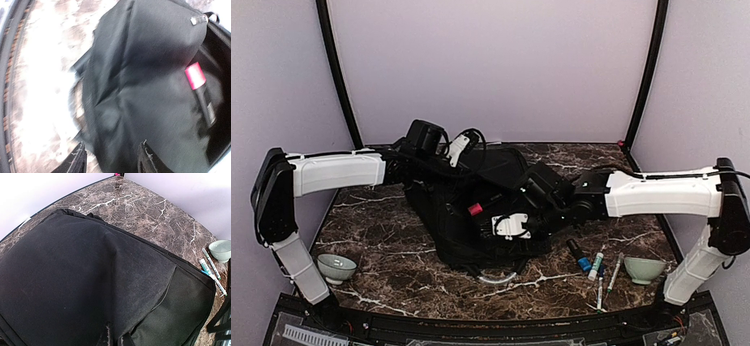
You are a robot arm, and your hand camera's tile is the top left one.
Query: depth of the pink-capped tube at pixel column 195, row 75
I need it in mm. Answer in JSON.
Result: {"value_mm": 147}
Query: What is the depth value of the point at column 194, row 107, in mm? Answer in JSON.
Result: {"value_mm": 153}
Query: What distance separates the point at column 182, row 33 from the camera, in mm? Answer in JSON.
Result: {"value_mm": 109}
Query: Taking 270 millimetres as the threshold, is the point at column 143, row 23 beyond it from the camera? Answer in JSON.
Result: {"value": false}
Query: Does the point at column 17, row 107 lie beyond 66 millimetres of the camera? Answer in JSON.
Result: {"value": true}
Query: Which one's further back, the point at column 51, row 57 or the point at column 175, row 130? Answer in JSON.
Result: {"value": "point at column 51, row 57"}
Query: Checking: how far is the pink-capped tube at pixel column 195, row 75 from the point at column 63, row 19, in mm? Answer in JSON.
Result: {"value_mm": 236}
Query: Give me the range from the camera to the point at column 63, row 19. I need it in mm. Answer in JSON.
Result: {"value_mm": 191}
